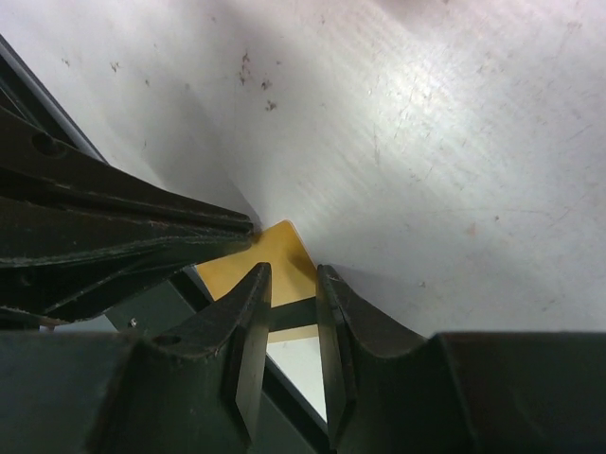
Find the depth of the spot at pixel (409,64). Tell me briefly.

About 100 mm.

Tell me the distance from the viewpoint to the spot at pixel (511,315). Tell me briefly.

I'd estimate 111 mm.

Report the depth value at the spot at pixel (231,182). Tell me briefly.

164 mm.

